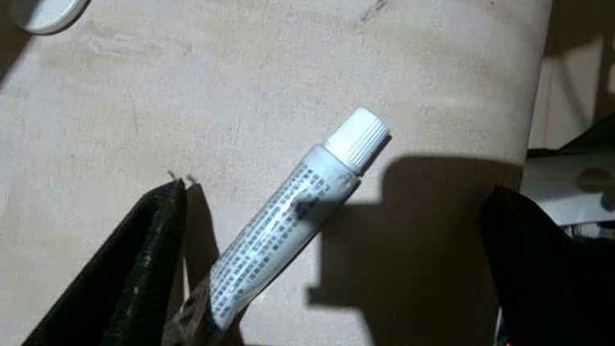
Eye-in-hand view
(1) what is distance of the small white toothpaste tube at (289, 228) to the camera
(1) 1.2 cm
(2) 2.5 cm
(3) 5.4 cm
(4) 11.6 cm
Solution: (4)
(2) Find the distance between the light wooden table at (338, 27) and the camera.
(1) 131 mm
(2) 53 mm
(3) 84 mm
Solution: (1)
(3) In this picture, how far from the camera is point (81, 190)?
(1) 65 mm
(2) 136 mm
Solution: (2)
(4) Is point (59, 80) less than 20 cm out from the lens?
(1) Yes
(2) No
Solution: (1)
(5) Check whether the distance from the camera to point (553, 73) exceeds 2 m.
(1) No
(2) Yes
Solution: (1)
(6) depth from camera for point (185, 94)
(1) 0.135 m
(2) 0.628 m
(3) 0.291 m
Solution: (1)
